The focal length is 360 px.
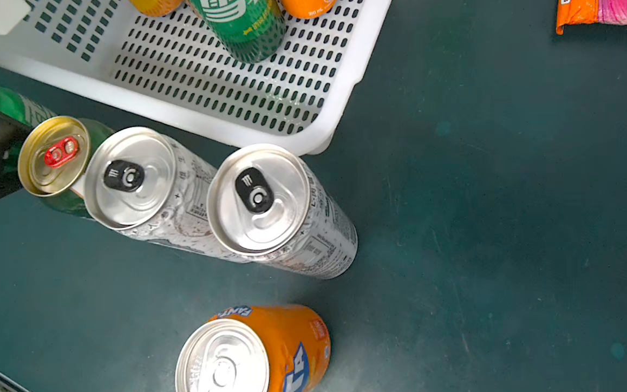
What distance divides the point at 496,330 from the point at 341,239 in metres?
0.145

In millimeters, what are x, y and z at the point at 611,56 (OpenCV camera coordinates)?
(268, -117, 308)

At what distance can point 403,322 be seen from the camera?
0.290m

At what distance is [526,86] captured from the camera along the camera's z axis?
320 millimetres

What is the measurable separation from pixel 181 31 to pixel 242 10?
0.473 ft

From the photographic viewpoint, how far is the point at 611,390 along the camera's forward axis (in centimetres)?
24.1

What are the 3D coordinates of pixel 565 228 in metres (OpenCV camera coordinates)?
(0.207, 0.025, 0.279)

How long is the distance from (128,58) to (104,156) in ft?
0.865

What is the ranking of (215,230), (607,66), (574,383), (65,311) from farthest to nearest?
(65,311) > (607,66) > (574,383) > (215,230)

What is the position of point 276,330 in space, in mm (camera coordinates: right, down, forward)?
(-20, 73, 211)

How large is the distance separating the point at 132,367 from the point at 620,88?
0.489 meters

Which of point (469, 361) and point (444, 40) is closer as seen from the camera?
point (469, 361)

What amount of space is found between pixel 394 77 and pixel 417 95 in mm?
29

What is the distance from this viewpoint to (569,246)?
274 millimetres

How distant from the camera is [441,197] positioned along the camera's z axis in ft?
1.019

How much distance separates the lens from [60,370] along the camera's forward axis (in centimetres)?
35.4

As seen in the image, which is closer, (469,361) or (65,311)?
(469,361)

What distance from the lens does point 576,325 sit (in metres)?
0.258

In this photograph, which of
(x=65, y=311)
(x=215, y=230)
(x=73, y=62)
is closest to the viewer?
(x=215, y=230)

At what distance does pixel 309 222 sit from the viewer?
184mm

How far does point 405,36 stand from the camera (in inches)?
14.32

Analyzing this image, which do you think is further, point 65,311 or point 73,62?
point 73,62

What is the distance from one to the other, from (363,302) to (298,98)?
19.4cm
